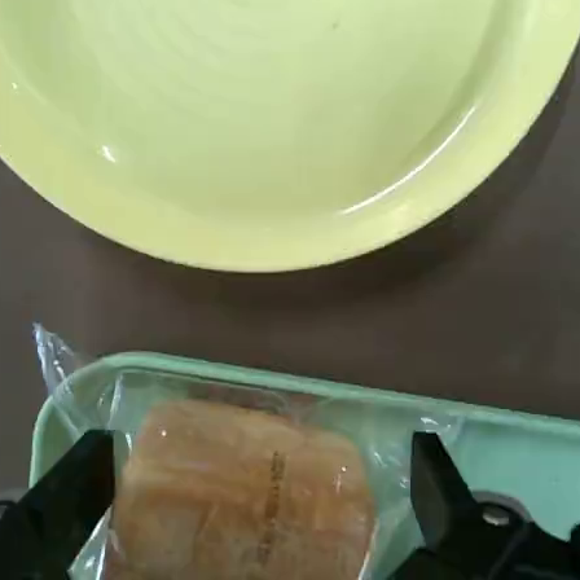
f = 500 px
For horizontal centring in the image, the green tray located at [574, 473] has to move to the left.
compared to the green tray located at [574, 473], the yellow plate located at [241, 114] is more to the left in this shot.
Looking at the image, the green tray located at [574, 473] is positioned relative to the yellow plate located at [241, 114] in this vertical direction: down.
